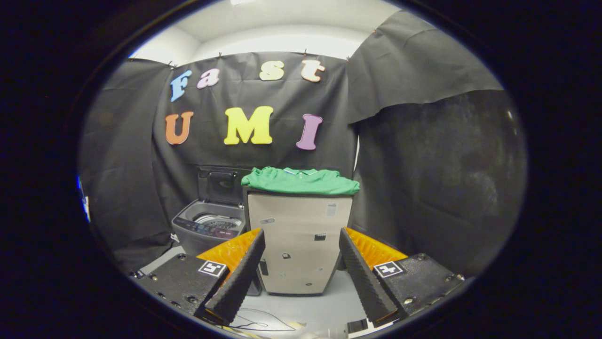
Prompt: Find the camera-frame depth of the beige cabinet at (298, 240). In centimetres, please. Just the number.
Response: 53.0

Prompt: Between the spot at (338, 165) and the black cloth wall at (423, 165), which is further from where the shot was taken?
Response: spot at (338, 165)

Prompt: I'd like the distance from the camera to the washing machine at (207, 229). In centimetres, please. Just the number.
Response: 51.1

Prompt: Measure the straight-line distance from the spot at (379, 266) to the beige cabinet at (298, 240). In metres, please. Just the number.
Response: 0.520

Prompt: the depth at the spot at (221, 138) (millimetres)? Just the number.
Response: 974

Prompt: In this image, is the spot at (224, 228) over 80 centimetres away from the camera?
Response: No.

